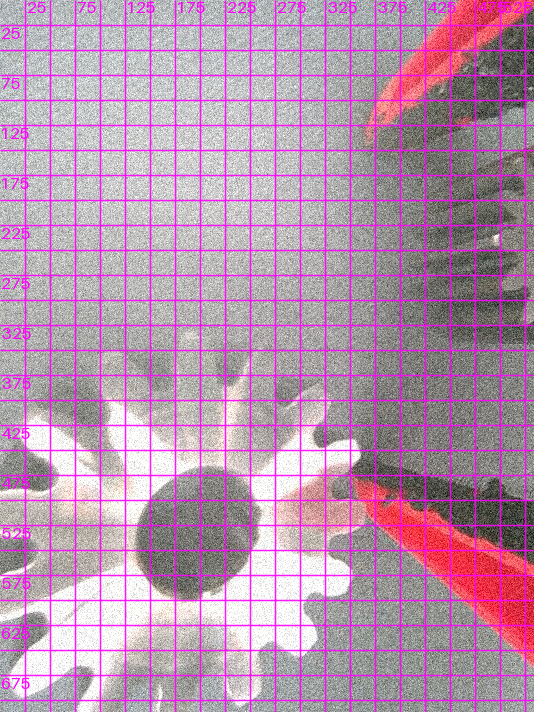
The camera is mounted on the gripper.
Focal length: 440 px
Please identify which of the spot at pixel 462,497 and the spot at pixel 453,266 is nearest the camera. Pretty sure it's the spot at pixel 462,497.
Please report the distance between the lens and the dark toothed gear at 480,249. 87 millimeters or so.
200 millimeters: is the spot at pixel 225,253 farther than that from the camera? no
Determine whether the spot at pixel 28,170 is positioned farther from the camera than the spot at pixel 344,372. no
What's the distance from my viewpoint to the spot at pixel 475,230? It's roughly 92 millimeters from the lens.
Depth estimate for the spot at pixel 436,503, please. I'd estimate 74 millimeters.
